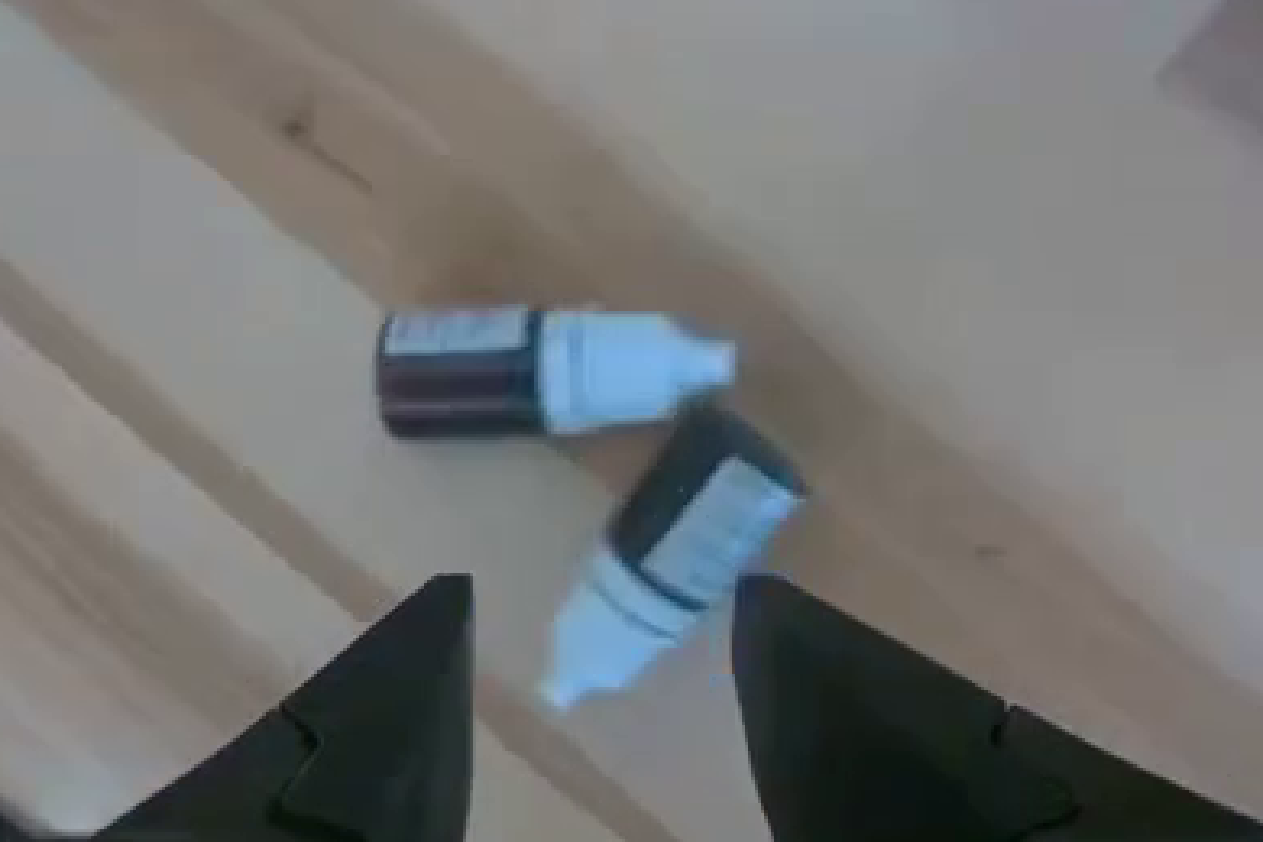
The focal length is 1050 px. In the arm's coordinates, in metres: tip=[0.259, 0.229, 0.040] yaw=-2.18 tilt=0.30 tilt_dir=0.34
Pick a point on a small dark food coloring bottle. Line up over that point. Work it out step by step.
Small dark food coloring bottle: at (506, 367)
Going straight down, the gripper lands at: (644, 522)
Gap right in the picture ≈ -0.019 m
Gap up in the picture ≈ 0.021 m
Picture right, in the arm's axes = (cos(yaw), sin(yaw)) = (cos(-2.18), sin(-2.18)) = (-0.572, -0.820)
Picture up, in the arm's axes = (-sin(yaw), cos(yaw)) = (0.820, -0.572)
Move = gap right × picture right + gap up × picture up = -0.019 × (-0.572, -0.820) + 0.021 × (0.820, -0.572) = (0.028, 0.004) m
New position = tip + move = (0.259, 0.229) + (0.028, 0.004) = (0.287, 0.233) m
Distance to move = √(0.028² + 0.004²) = 0.028 m
Lined up before moving (within 0.02 m)? 0.028 ≥ 0.02, so no
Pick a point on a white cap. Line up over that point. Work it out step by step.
White cap: at (626, 364)
Going straight down, the gripper lands at: (644, 522)
Gap right in the picture ≈ -0.003 m
Gap up in the picture ≈ 0.022 m
Picture right, in the arm's axes = (cos(yaw), sin(yaw)) = (cos(-2.18), sin(-2.18)) = (-0.572, -0.820)
Picture up, in the arm's axes = (-sin(yaw), cos(yaw)) = (0.820, -0.572)
Move = gap right × picture right + gap up × picture up = -0.003 × (-0.572, -0.820) + 0.022 × (0.820, -0.572) = (0.020, -0.010) m
New position = tip + move = (0.259, 0.229) + (0.020, -0.010) = (0.279, 0.219) m
Distance to move = √(0.020² + (-0.010)²) = 0.022 m
Lined up before moving (within 0.02 m)? 0.022 ≥ 0.02, so no
